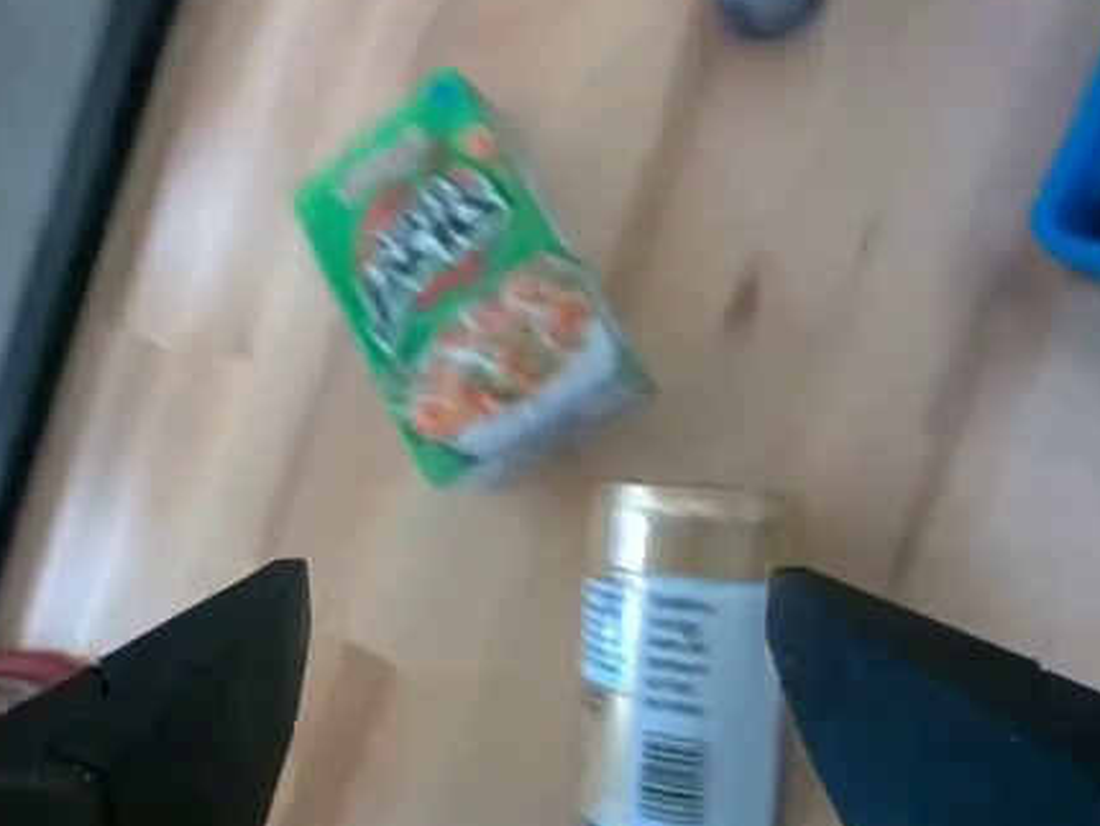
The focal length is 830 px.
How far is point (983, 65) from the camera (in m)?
0.241
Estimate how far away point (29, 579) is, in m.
0.389
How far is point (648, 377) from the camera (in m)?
0.275
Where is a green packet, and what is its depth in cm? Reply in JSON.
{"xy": [459, 310], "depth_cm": 25.9}
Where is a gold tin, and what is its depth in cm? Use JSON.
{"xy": [686, 694], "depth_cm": 21.1}
